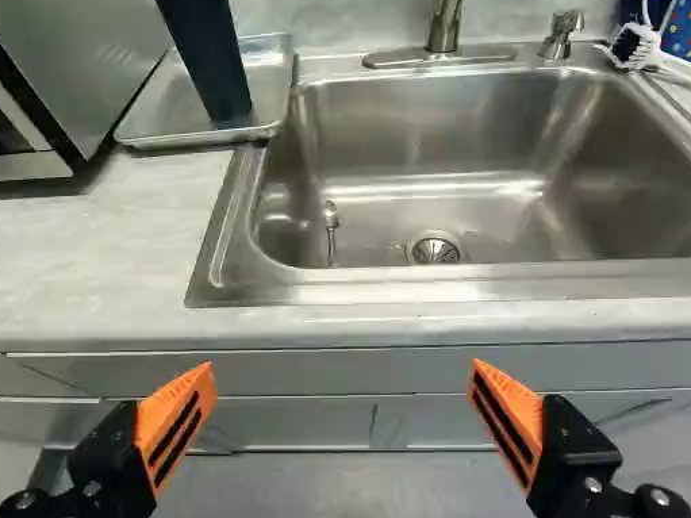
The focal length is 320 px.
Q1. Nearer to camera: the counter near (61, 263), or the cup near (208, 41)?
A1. The counter.

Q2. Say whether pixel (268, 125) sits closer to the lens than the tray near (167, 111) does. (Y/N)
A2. Y.

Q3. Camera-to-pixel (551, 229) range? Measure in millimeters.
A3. Approximately 613 millimeters.

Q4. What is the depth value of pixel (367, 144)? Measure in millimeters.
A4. Approximately 652 millimeters.

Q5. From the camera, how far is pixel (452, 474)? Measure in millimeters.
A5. Approximately 890 millimeters.

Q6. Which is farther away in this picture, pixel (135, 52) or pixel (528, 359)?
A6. Pixel (135, 52).

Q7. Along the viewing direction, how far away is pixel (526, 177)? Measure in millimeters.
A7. Approximately 680 millimeters.

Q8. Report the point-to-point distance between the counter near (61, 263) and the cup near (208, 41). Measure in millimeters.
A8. Approximately 319 millimeters.

